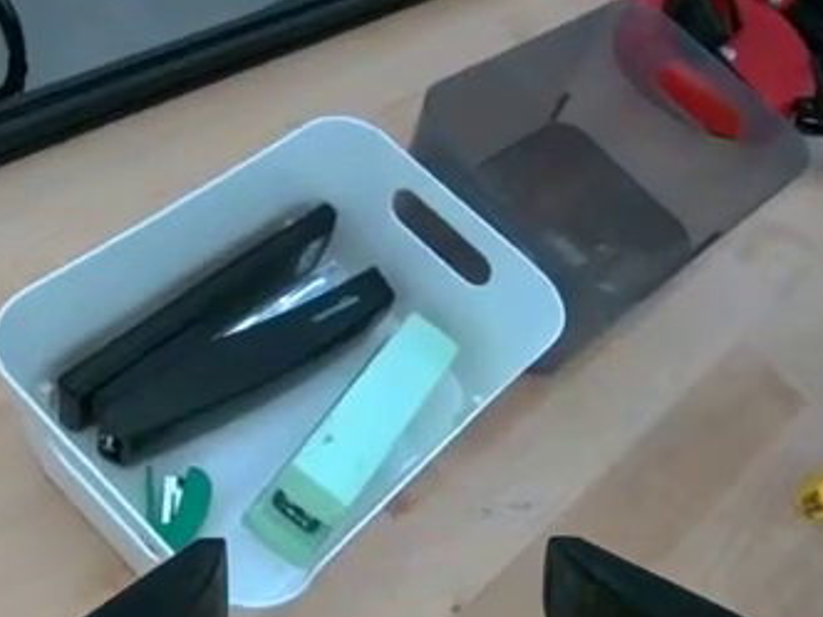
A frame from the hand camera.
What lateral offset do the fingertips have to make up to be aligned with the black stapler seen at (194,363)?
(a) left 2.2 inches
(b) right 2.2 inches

a

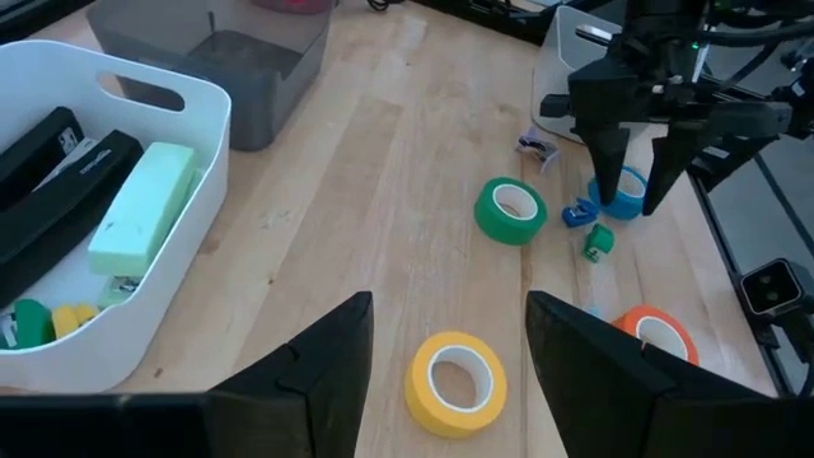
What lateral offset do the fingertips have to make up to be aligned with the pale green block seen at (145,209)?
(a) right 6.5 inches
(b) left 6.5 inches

b

